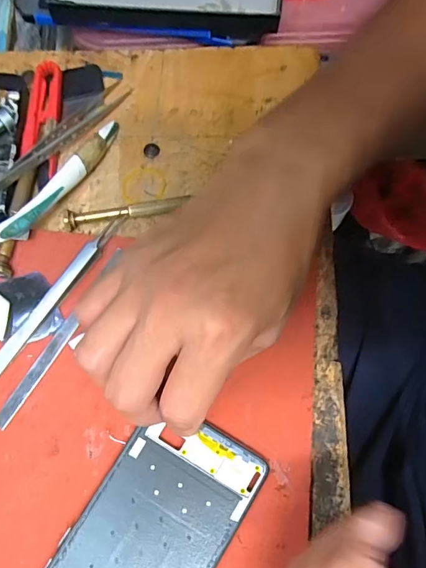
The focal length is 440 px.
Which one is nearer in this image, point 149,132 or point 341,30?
point 149,132

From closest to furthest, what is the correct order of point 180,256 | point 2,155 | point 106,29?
1. point 180,256
2. point 2,155
3. point 106,29

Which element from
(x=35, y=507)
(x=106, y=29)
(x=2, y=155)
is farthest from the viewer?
(x=106, y=29)

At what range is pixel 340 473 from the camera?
9.51 inches

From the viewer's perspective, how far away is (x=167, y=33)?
14.49 inches

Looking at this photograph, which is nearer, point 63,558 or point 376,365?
point 63,558

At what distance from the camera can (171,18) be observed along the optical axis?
0.353m

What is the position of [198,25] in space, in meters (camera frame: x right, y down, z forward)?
(-0.013, -0.184, 0.356)

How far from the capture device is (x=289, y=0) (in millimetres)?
398

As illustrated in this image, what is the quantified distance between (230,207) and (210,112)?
0.136 meters

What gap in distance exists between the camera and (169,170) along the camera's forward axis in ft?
1.003

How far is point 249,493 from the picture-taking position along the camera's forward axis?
0.741 feet

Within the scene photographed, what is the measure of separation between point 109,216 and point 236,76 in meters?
0.135

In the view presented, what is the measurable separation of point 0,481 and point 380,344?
31.4 centimetres

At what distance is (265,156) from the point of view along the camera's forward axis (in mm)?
225

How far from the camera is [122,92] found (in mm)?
323

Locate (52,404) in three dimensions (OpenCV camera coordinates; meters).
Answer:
(-0.095, 0.071, 0.244)

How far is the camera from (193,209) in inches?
8.66

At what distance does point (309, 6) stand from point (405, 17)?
0.148 metres

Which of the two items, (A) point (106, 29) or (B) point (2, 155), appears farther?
(A) point (106, 29)

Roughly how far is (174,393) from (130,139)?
0.639 feet

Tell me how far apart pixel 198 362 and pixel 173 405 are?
0.024 m

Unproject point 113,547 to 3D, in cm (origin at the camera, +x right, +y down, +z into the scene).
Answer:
(-5.2, 13.8, 20.9)
